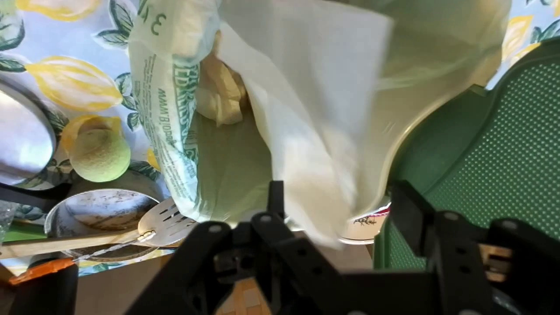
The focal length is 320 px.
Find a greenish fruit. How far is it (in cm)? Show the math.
Pixel: (99, 153)
Edge pixels: (100, 129), (100, 182)
Size in the image = 182 - 129 = 53 px
Real size ≈ 6.5 cm
Depth = focal length * real size / size in the image = 320 * 6.5 / 53 = 39.2 cm
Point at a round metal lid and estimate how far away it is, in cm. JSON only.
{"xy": [28, 142], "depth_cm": 38.5}
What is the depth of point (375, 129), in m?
0.253
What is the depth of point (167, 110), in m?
0.203
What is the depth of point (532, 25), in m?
0.507
